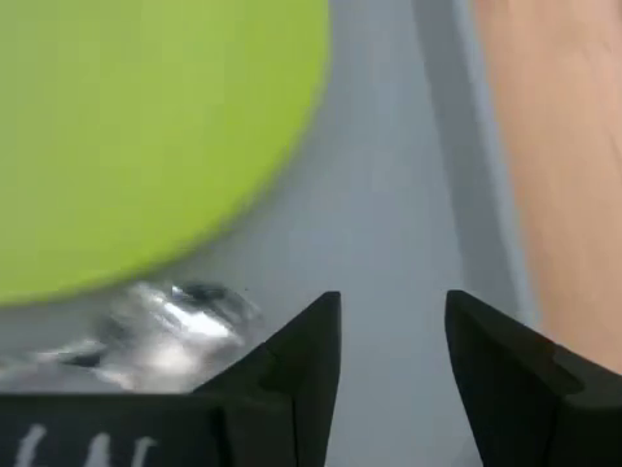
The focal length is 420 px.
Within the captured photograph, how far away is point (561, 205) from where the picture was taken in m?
0.215

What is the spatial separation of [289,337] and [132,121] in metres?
0.130

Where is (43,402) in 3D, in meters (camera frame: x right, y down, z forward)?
(-0.022, 0.014, 0.037)

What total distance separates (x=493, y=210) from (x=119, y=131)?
0.171 m

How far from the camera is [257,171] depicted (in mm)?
169

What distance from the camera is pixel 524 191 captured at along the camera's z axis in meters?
0.213

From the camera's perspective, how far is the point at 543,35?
23.7 cm

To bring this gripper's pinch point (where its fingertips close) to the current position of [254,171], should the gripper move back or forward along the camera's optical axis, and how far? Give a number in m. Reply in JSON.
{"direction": "forward", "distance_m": 0.062}

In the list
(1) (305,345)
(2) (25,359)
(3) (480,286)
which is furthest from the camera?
(3) (480,286)

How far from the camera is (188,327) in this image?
6.58 inches

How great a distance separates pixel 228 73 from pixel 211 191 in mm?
53

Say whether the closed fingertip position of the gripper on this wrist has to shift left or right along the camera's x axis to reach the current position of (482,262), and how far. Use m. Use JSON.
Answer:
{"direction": "right", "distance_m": 0.063}

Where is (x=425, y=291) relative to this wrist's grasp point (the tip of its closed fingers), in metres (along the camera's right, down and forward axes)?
(0.033, 0.008, 0.084)

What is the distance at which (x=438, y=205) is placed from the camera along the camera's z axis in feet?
0.658

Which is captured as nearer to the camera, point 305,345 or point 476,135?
point 305,345

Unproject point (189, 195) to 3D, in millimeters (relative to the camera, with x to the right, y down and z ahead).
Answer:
(-46, -15, 164)

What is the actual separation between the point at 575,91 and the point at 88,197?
258 mm

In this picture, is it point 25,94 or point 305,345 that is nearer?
point 305,345

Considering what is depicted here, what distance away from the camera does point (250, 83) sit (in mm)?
180

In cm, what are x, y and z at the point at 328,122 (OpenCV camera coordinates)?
(0.9, -5.2, 19.8)

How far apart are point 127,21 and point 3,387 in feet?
0.481

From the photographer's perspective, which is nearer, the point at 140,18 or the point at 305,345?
the point at 305,345

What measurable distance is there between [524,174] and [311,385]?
0.638 feet

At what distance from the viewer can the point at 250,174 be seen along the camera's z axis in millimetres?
169

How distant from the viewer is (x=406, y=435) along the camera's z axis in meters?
0.176

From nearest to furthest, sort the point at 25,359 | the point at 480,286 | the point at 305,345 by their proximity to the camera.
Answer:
the point at 305,345, the point at 25,359, the point at 480,286

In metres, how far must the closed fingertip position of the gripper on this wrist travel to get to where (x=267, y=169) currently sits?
0.086
